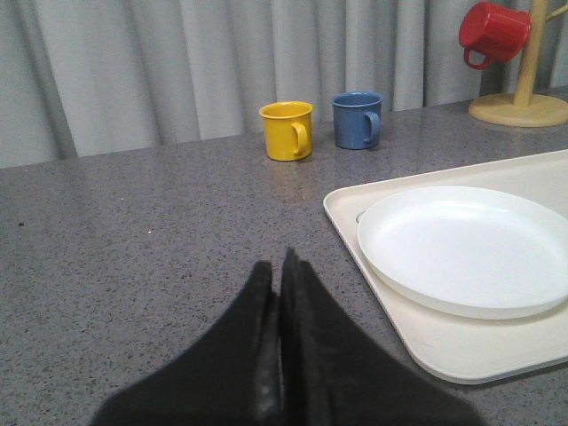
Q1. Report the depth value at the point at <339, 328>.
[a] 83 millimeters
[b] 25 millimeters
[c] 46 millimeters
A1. [a]

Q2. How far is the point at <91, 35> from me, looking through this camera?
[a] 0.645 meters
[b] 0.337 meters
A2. [a]

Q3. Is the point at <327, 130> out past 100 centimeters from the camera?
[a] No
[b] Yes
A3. [a]

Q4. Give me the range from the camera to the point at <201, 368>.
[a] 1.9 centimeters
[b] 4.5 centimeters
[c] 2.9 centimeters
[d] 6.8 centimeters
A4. [d]

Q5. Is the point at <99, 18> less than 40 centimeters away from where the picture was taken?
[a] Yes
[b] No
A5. [b]

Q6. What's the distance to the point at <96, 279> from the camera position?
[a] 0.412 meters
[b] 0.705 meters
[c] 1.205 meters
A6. [a]

